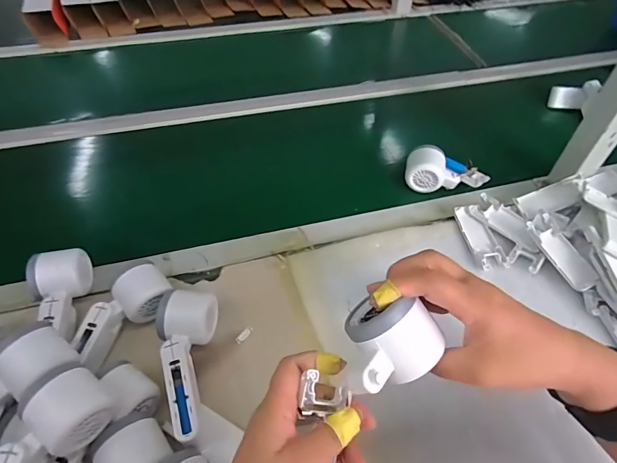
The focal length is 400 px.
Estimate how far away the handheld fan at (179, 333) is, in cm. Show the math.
Endpoints: (199, 291), (178, 441)
Actual size ≈ 16.1 cm
Apparent size = √((199 − 178)² + (441 − 291)²) = 151 px
Depth = focal length × actual size / apparent size = 400 × 16.1 / 151 = 42.6 cm
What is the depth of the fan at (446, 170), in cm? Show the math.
Endpoints: (407, 185), (488, 176)
Actual size ≈ 13.1 cm
Apparent size = √((488 − 407)² + (185 − 176)²) = 81 px
Depth = focal length × actual size / apparent size = 400 × 13.1 / 81 = 64.7 cm
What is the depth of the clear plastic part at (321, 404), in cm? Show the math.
Endpoints: (298, 395), (352, 395)
Actual size ≈ 3.7 cm
Apparent size = 352 − 298 = 54 px
Depth = focal length × actual size / apparent size = 400 × 3.7 / 54 = 27.4 cm
